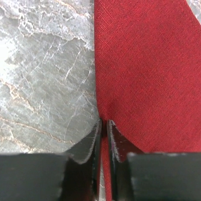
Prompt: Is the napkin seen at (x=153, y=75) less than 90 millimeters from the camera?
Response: No

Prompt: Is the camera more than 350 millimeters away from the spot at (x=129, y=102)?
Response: No

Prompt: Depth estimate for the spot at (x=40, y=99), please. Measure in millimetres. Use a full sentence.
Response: The camera's distance to the spot at (x=40, y=99) comes out to 136 millimeters.

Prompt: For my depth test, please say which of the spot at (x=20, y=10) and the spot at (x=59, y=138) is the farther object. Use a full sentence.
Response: When the spot at (x=20, y=10) and the spot at (x=59, y=138) are compared by camera distance, the farther is the spot at (x=59, y=138).

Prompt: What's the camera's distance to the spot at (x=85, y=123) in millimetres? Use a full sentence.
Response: The spot at (x=85, y=123) is at a depth of 150 millimeters.

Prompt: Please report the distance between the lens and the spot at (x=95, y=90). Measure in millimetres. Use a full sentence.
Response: In this image, the depth of the spot at (x=95, y=90) is roughly 147 millimeters.

